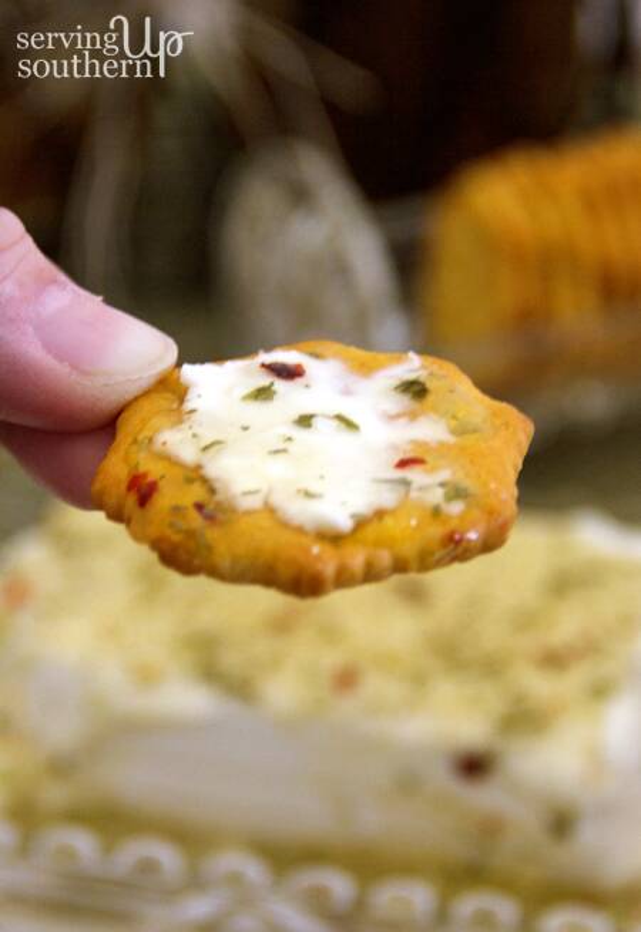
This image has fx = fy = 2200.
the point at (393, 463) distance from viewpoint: 23.7 centimeters
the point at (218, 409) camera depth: 24.6 centimeters
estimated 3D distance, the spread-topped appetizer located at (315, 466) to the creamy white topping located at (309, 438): 0.4 centimeters
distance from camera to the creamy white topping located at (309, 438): 23.8 centimeters
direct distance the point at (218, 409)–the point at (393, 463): 2.2 centimeters
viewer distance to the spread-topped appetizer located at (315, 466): 23.5 centimeters
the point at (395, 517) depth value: 23.0 centimeters
